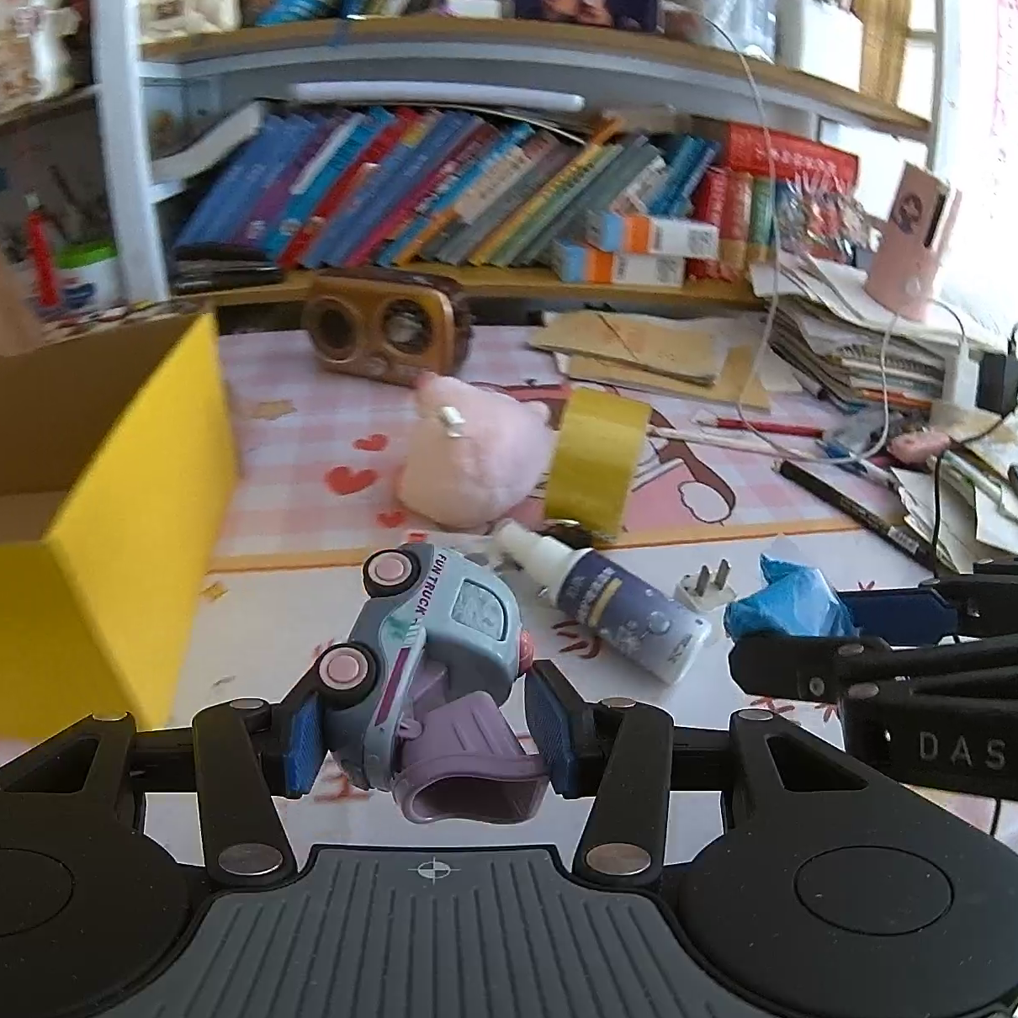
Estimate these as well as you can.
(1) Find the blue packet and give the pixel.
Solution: 789,603
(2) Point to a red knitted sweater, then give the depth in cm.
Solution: no red knitted sweater in this image
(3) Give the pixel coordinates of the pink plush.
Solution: 479,456
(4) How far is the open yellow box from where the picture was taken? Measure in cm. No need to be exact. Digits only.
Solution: 17
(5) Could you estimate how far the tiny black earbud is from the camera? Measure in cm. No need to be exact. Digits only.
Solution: not in this picture
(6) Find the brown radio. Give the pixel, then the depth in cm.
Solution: 384,326, 48cm
